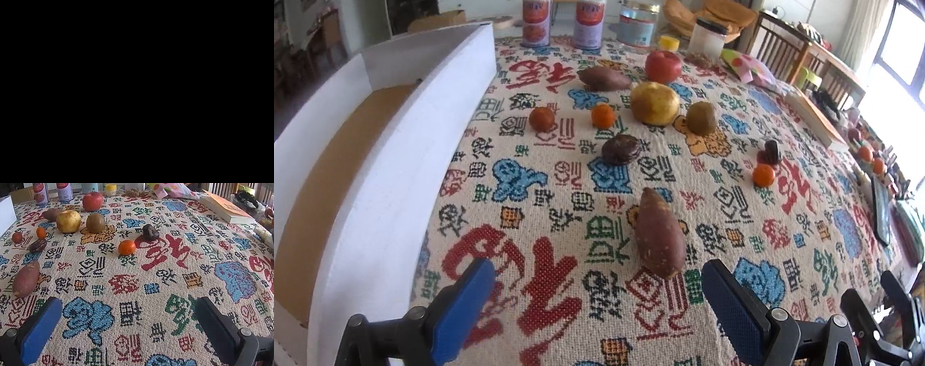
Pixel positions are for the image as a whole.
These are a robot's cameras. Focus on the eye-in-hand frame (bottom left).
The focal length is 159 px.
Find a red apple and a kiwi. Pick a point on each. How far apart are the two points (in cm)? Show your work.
Red apple: pixel (92, 201), depth ≈ 45.5 cm
Kiwi: pixel (95, 223), depth ≈ 35.5 cm
Difference in the image plane ≈ 9.2 cm
Depth difference = 45.5 - 35.5 = 10.0 cm
Distance = √(difference in the image plane² + depth difference²) = √(9.2² + 10.0²) = 13.6 cm
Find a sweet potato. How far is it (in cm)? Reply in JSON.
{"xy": [25, 278], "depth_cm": 20.7}
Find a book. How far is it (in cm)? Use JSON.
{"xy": [226, 209], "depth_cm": 43.1}
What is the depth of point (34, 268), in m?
0.235
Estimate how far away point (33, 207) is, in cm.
56.5
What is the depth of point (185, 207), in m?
0.506
